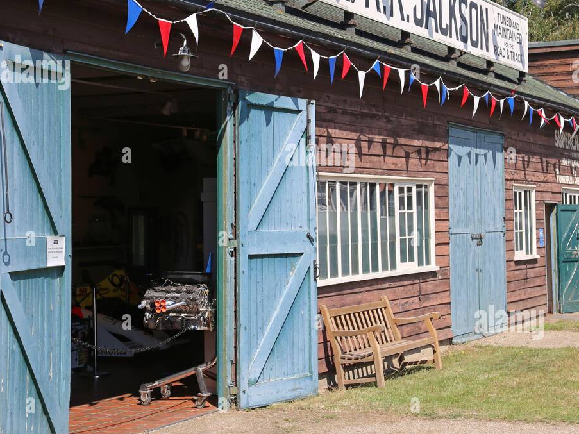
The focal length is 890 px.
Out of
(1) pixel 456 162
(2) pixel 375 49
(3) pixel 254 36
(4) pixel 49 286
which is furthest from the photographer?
(1) pixel 456 162

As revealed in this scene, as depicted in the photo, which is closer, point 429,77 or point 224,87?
point 224,87

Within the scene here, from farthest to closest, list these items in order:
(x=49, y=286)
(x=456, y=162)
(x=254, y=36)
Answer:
(x=456, y=162)
(x=254, y=36)
(x=49, y=286)

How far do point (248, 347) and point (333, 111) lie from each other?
2.96m

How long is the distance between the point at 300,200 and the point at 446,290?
4064 millimetres

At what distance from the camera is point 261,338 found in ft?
28.1

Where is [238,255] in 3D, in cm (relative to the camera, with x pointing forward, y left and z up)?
(836, 47, -36)

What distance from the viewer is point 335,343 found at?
933 centimetres

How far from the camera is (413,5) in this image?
11687mm

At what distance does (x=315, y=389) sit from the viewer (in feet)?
30.0

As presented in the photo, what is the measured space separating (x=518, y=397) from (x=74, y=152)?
7137 millimetres

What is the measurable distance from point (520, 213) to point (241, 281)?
824 centimetres

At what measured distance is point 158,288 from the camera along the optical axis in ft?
29.9

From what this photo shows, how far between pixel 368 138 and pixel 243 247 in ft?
9.22

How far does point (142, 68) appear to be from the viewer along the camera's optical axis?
7425 mm

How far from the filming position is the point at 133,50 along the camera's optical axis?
24.2 ft

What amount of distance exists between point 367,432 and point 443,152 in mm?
5888

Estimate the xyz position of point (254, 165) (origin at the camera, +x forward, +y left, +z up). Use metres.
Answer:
(8.54, 0.34, 0.49)

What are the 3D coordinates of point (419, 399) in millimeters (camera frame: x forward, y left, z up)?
(8638, -1256, -1764)

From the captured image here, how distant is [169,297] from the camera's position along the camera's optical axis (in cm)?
893

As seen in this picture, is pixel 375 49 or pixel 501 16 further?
pixel 501 16

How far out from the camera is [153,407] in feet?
28.2

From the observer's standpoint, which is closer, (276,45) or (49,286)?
(49,286)
